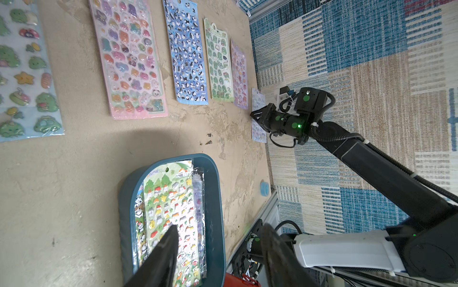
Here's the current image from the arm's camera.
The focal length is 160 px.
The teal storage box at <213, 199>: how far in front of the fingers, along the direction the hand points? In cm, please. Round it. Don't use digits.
Sixteen centimetres.

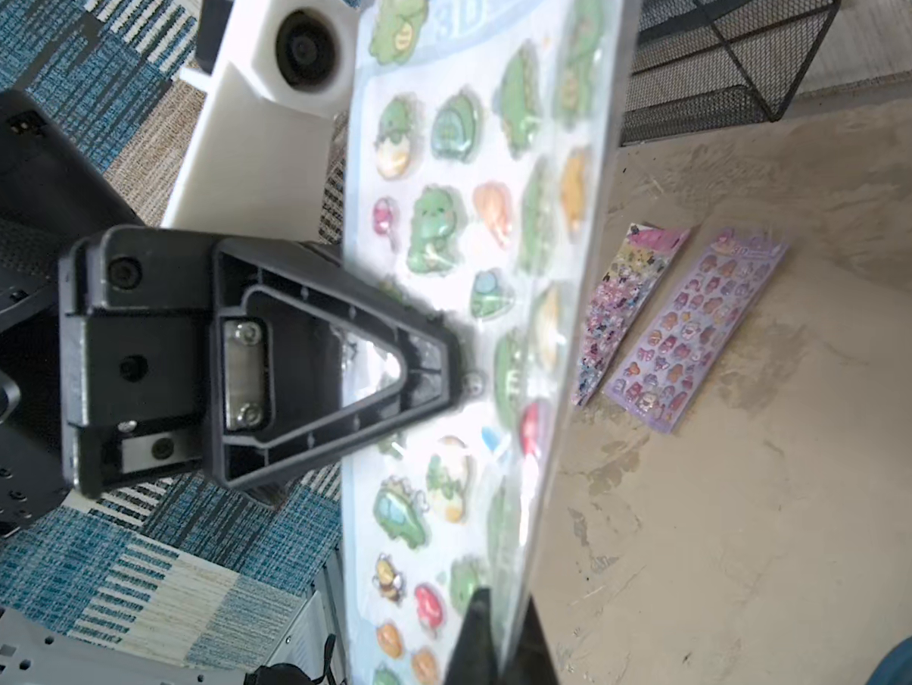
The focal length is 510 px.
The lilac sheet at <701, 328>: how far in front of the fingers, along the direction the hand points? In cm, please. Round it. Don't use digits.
Thirty-seven centimetres.

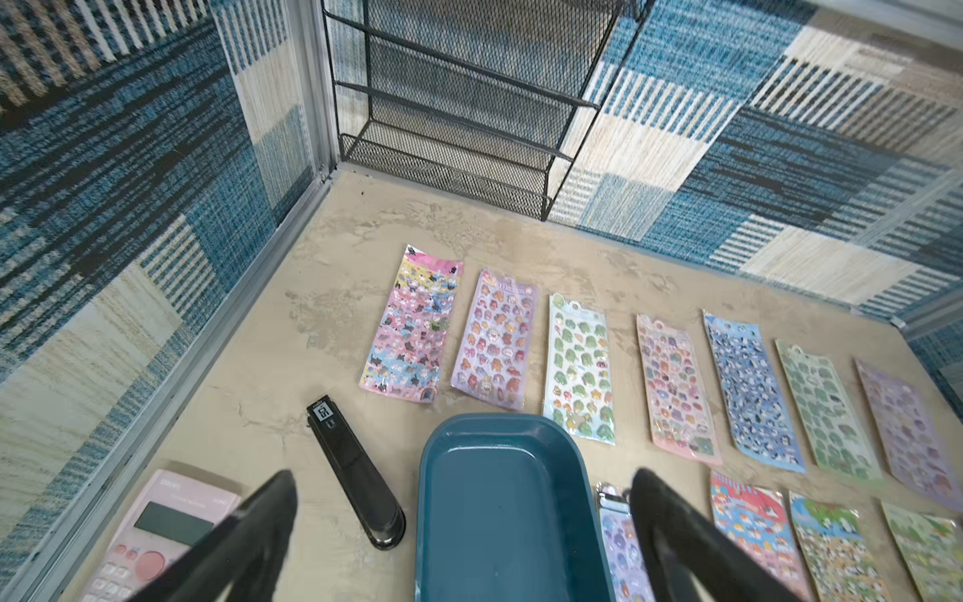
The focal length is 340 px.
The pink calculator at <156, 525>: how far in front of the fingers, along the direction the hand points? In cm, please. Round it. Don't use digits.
Eleven centimetres.

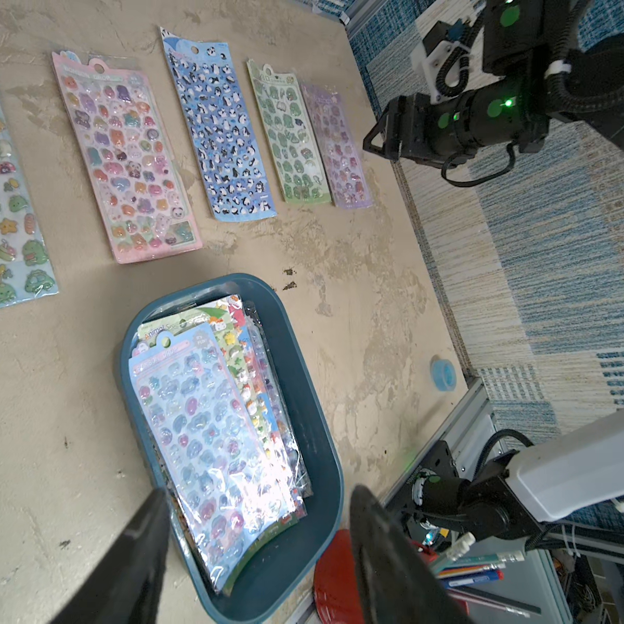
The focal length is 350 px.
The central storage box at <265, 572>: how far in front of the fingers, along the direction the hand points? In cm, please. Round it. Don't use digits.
Eleven centimetres.

